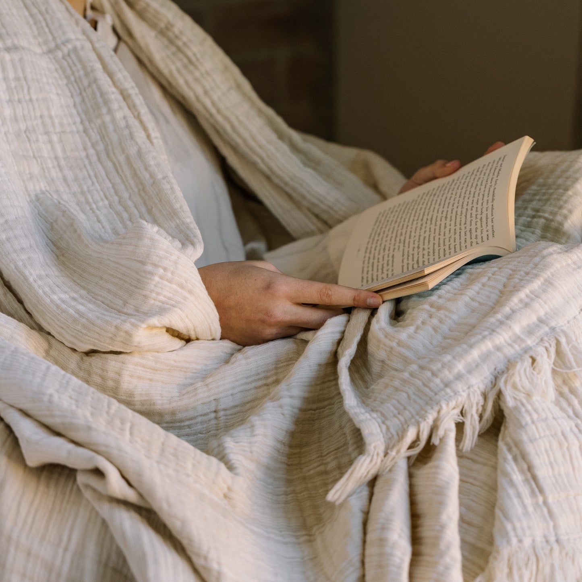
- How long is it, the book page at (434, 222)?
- 200 mm
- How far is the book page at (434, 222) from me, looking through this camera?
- 784 mm
